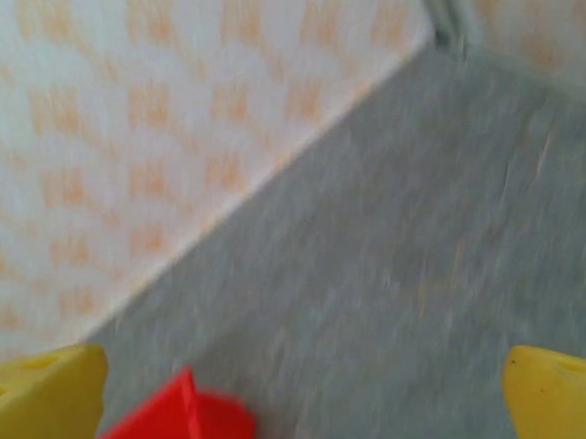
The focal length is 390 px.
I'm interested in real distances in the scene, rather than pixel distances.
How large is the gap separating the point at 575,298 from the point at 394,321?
0.129 metres

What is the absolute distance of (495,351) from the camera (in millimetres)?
269

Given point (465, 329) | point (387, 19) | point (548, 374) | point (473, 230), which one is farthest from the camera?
point (387, 19)

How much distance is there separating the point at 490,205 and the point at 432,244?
58 mm

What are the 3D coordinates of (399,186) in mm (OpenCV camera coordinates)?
(107, -33, 394)

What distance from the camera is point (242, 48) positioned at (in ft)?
1.469

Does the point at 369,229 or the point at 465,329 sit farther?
the point at 369,229

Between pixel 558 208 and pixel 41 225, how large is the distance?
54.7cm

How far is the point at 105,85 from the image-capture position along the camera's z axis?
422 millimetres

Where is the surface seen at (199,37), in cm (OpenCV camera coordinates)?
(-10.1, -19.7, 42.6)

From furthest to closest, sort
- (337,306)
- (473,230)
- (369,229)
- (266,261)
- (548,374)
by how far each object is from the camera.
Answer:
(266,261), (369,229), (337,306), (473,230), (548,374)

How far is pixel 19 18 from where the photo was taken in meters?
0.367

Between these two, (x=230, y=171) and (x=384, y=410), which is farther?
(x=230, y=171)

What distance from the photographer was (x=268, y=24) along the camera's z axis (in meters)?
0.442

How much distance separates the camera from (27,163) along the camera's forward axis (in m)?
0.441

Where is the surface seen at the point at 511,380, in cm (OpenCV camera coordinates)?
(5.1, 3.8, 9.0)

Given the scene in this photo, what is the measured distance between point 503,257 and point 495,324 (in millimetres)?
54

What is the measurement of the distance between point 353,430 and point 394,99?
35.7 cm

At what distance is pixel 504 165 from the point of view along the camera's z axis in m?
0.339

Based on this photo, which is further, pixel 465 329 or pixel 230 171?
pixel 230 171

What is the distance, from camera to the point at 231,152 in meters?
0.517

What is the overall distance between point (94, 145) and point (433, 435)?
1.448 ft

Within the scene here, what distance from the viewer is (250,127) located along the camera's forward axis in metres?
0.506
